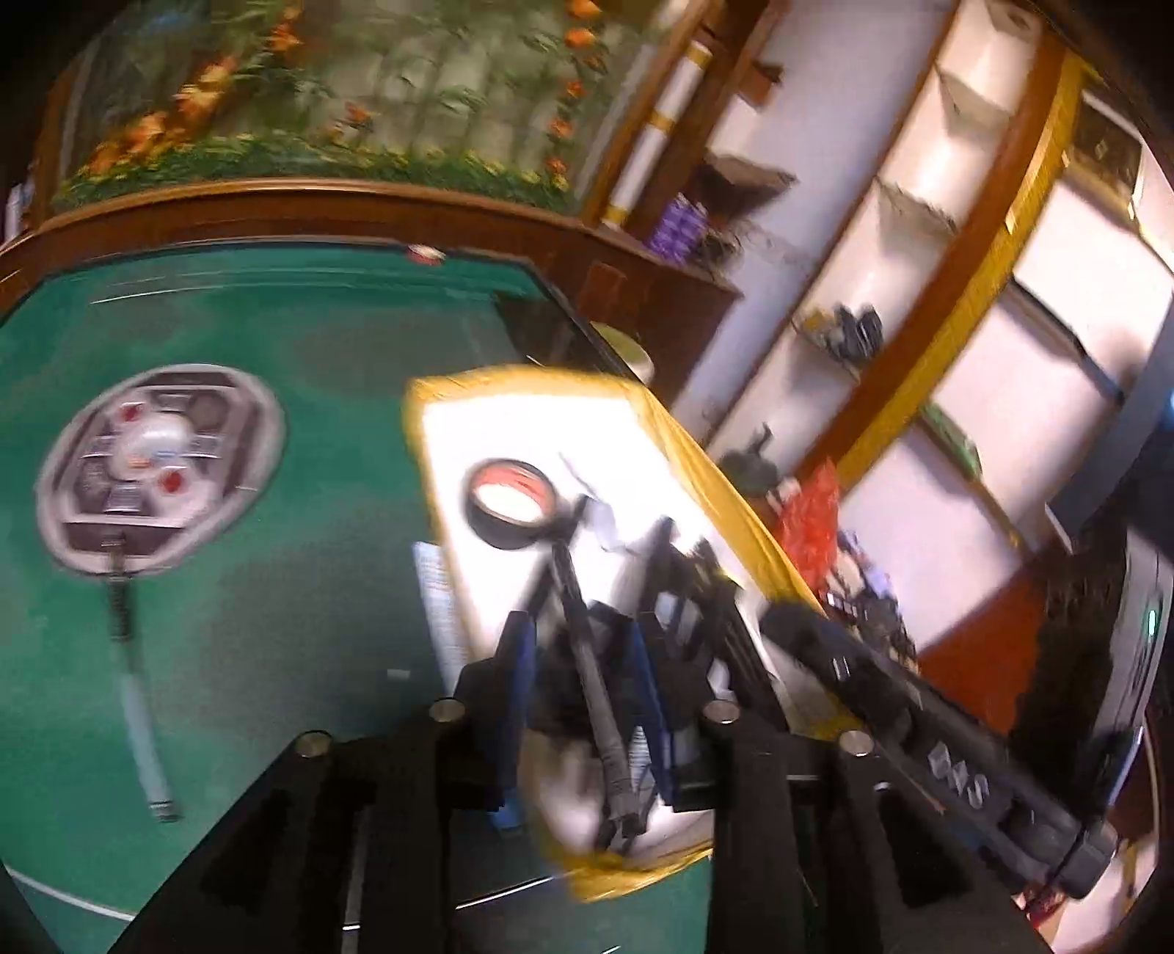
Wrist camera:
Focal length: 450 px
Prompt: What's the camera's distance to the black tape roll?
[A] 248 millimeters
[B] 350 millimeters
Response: [A] 248 millimeters

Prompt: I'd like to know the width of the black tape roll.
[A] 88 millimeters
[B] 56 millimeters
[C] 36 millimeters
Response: [B] 56 millimeters

